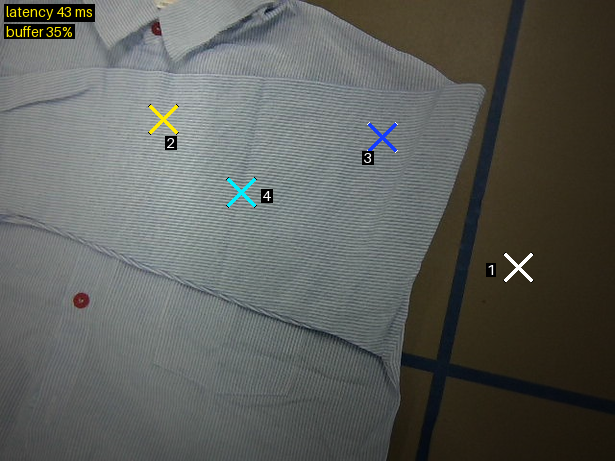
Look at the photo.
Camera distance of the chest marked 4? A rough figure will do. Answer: 361 millimeters
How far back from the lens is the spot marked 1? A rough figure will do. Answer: 340 millimeters
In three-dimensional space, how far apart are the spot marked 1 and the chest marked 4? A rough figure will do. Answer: 224 millimeters
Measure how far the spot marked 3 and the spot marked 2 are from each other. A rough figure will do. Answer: 181 millimeters
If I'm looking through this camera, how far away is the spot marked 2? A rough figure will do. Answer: 370 millimeters
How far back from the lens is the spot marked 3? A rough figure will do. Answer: 355 millimeters
